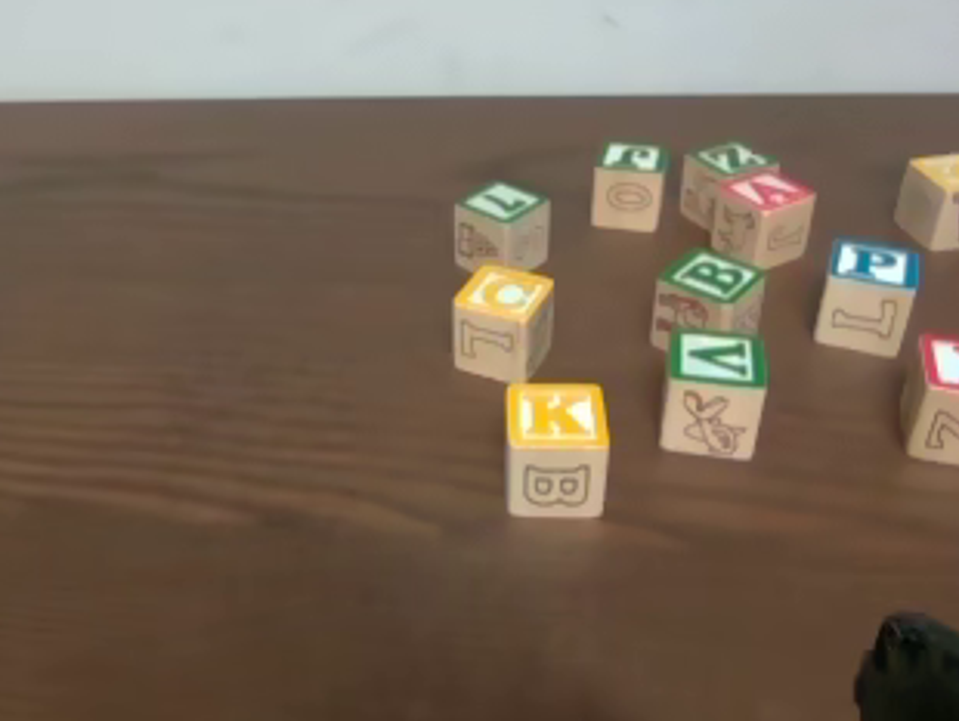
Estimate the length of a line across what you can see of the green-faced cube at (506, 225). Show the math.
Real span ~ 3.9 cm
Endpoints: (456, 225), (549, 225)
Span in the image = 549 - 456 = 93 px
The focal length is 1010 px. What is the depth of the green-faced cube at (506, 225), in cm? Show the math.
Distance = focal length * real span / span in the image = 1010 * 3.9 / 93 = 42.4 cm
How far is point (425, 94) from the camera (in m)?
0.61
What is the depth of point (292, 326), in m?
0.41
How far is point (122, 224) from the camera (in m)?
0.50
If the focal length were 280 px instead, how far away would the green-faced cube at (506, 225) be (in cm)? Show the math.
Distance = focal length * real span / span in the image = 280 * 3.9 / 93 = 11.7 cm
